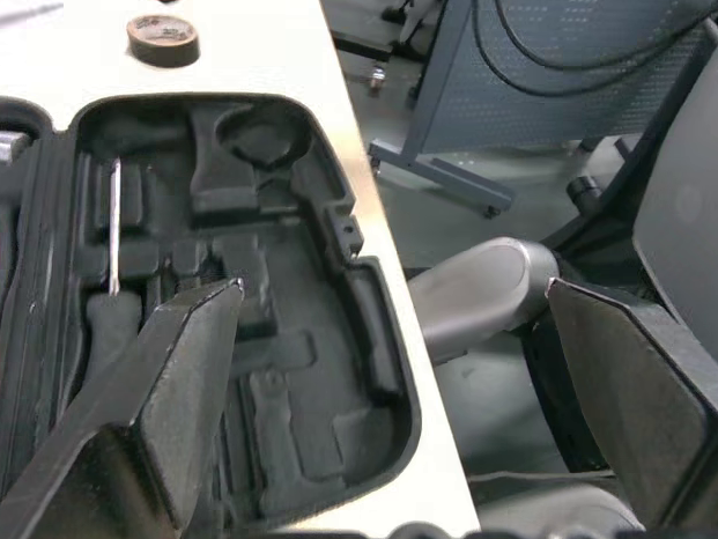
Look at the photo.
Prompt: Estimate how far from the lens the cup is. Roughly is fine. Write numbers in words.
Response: no cup in view

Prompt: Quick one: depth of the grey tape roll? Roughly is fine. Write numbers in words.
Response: thirty-four centimetres

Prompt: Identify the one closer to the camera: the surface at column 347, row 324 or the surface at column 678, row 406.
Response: the surface at column 678, row 406

